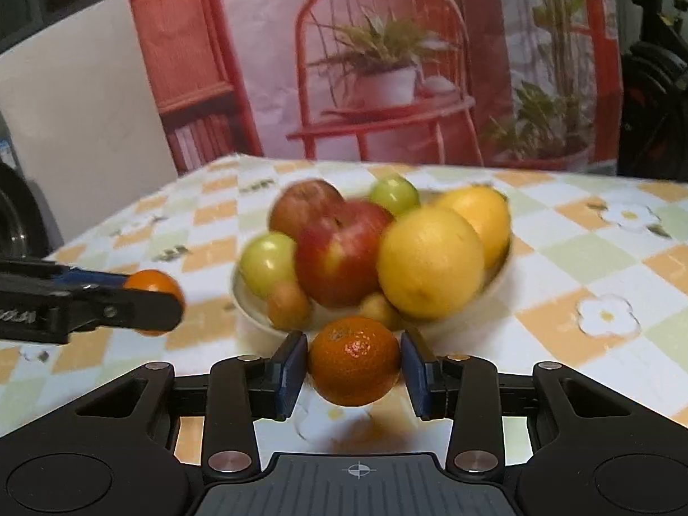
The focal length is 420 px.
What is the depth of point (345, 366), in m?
0.13
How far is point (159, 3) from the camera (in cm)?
73.5
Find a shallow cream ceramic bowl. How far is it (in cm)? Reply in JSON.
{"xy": [250, 305], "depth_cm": 26.1}
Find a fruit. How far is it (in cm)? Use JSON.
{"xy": [352, 356], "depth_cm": 13.1}
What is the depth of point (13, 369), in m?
0.26
